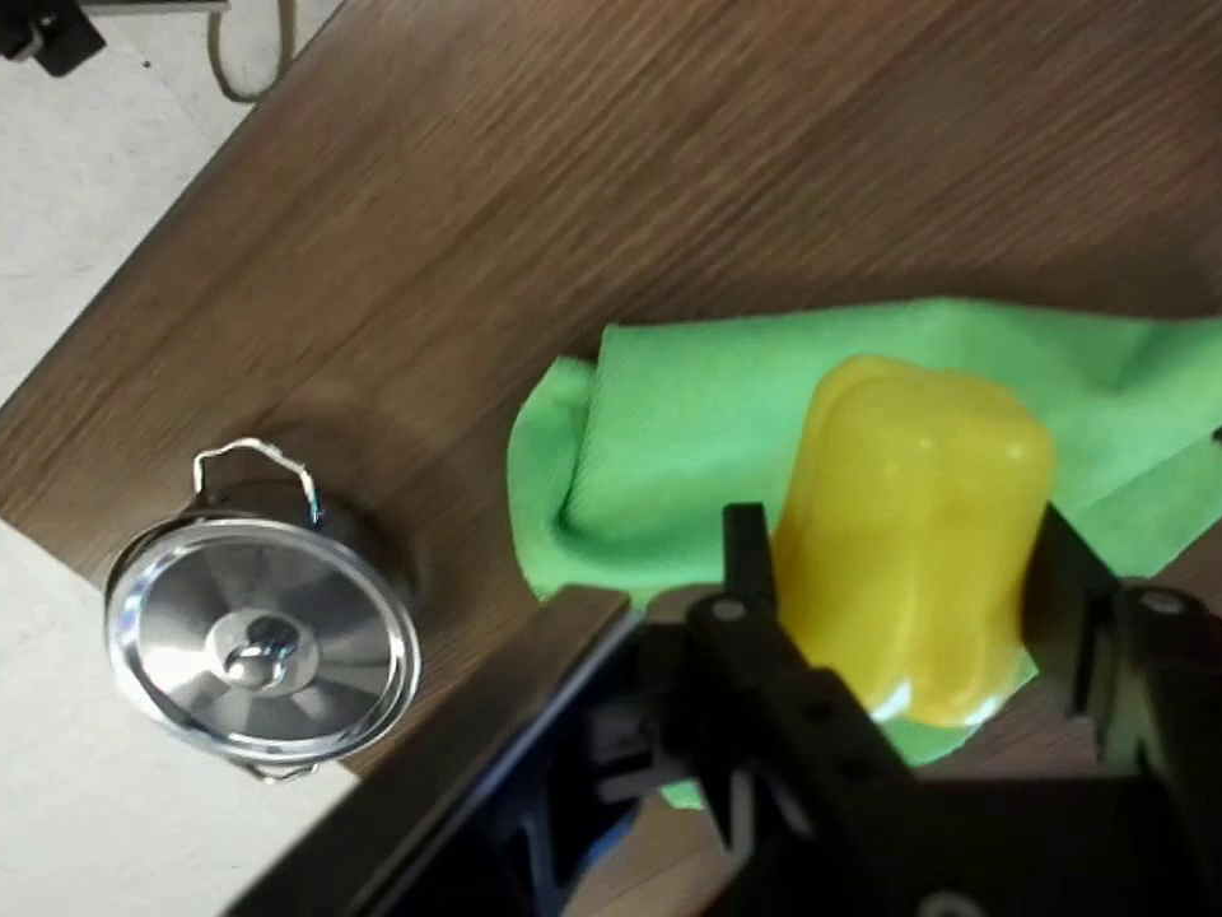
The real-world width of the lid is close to 98 mm.
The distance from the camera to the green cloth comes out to 276 mm.
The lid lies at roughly 300 mm from the camera.
